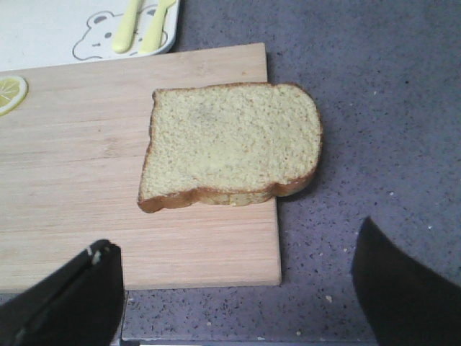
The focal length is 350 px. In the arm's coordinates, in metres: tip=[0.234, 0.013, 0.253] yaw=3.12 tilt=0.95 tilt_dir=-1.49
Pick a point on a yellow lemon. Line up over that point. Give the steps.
Yellow lemon: at (13, 86)
Spot straight below the gripper: (270, 332)
Gap right in the image ~ -0.248 m
Gap up in the image ~ 0.242 m
Image right, in the arm's axes = (cos(yaw), sin(yaw)) = (cos(3.12), sin(3.12)) = (-1.000, 0.022)
Image up, in the arm's axes = (-sin(yaw), cos(yaw)) = (-0.022, -1.000)
Move = gap right * image right + gap up * image up = -0.248 * (-1.000, 0.022) + 0.242 * (-0.022, -1.000) = (0.243, -0.247) m
Goal = tip + move = (0.234, 0.013) + (0.243, -0.247) = (0.477, -0.234) m
Length of the move = sqrt(0.243**2 + (-0.247)**2) = 0.346 m
Lined up already (within 0.02 m)? 0.346 >= 0.02, so no
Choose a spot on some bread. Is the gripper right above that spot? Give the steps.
Bread: at (235, 144)
Spot straight below the gripper: (270, 332)
Gap right in the image ~ -0.014 m
Gap up in the image ~ 0.129 m
Image right, in the arm's axes = (cos(yaw), sin(yaw)) = (cos(3.12), sin(3.12)) = (-1.000, 0.022)
Image up, in the arm's axes = (-sin(yaw), cos(yaw)) = (-0.022, -1.000)
Move = gap right * image right + gap up * image up = -0.014 * (-1.000, 0.022) + 0.129 * (-0.022, -1.000) = (0.011, -0.129) m
Goal = tip + move = (0.234, 0.013) + (0.011, -0.129) = (0.245, -0.116) m
Length of the move = sqrt(0.011**2 + (-0.129)**2) = 0.129 m
Lined up (within 0.02 m)? 0.129 >= 0.02, so no
